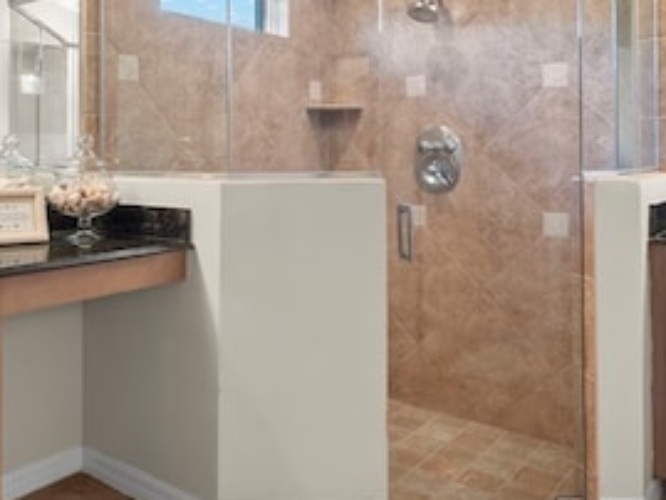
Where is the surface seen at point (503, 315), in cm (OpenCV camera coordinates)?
(65, 24, 299)

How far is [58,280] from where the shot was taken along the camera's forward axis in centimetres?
171

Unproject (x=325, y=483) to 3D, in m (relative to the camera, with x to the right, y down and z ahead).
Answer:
(-0.04, 0.69, 2.22)

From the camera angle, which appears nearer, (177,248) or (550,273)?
(177,248)

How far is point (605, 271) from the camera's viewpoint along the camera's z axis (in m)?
2.37

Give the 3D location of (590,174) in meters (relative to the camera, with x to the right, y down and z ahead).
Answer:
(0.82, -0.26, 2.45)

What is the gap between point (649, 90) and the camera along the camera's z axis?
2829mm

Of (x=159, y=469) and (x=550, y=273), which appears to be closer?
(x=159, y=469)

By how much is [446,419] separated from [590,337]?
92cm

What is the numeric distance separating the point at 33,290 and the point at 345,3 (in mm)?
1715

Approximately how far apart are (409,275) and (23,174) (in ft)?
5.37

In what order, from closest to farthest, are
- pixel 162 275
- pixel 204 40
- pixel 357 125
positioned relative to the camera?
1. pixel 162 275
2. pixel 204 40
3. pixel 357 125

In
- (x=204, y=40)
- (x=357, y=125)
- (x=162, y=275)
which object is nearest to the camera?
(x=162, y=275)

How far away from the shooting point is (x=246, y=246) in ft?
6.79

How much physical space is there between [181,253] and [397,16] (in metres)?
1.39

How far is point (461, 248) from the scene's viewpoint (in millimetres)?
3046

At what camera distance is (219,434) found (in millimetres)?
2129

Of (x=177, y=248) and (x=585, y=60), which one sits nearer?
(x=177, y=248)

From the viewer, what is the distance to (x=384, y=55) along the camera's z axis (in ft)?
9.59

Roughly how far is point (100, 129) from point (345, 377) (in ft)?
3.92

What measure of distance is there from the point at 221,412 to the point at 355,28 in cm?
162

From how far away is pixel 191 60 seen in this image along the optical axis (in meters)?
2.42

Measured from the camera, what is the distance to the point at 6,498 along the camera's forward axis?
2.26 meters
